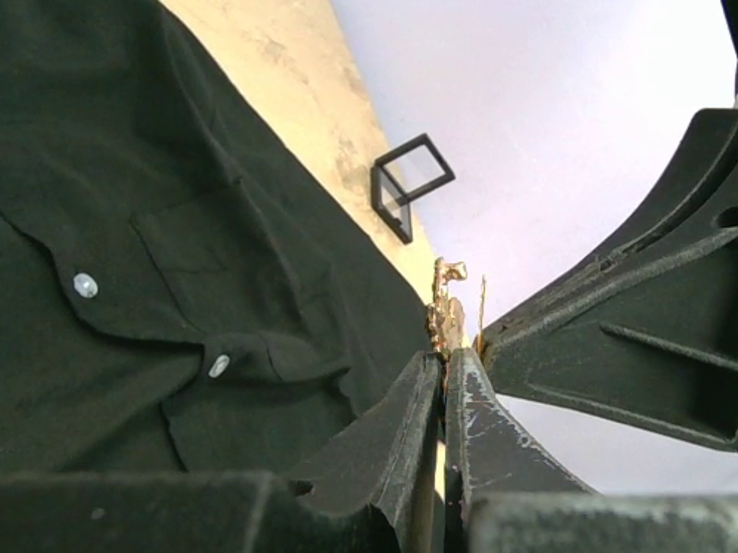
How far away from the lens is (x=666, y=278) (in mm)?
164

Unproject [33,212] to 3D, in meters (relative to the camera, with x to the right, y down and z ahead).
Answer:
(-0.146, -0.029, 0.308)

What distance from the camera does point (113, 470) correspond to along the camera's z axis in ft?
0.955

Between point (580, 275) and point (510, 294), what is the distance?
2.001 feet

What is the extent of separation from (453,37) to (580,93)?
0.185m

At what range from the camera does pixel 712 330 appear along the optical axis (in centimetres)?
17.1

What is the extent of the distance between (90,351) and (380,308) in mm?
306

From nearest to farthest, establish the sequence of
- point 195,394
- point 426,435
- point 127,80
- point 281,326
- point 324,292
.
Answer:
point 426,435
point 195,394
point 127,80
point 281,326
point 324,292

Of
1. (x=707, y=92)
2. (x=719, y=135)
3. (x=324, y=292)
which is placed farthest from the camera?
(x=707, y=92)

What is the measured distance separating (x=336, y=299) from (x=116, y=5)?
9.02 inches

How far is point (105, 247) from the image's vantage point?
0.337m

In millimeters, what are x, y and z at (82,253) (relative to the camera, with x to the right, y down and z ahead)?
(-132, -11, 323)

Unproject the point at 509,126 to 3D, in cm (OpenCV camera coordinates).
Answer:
(17.5, -18.7, 77.0)

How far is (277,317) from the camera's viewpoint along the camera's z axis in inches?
16.86

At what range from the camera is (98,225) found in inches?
13.28

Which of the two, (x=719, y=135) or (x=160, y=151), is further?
(x=160, y=151)

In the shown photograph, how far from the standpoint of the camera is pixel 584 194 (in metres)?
0.728

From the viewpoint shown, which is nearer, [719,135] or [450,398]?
[450,398]

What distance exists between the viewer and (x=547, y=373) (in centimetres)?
16.0

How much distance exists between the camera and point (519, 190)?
76.3cm

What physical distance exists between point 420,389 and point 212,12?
51.3cm

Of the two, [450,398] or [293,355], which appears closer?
[450,398]

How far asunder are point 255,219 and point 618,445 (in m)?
0.549
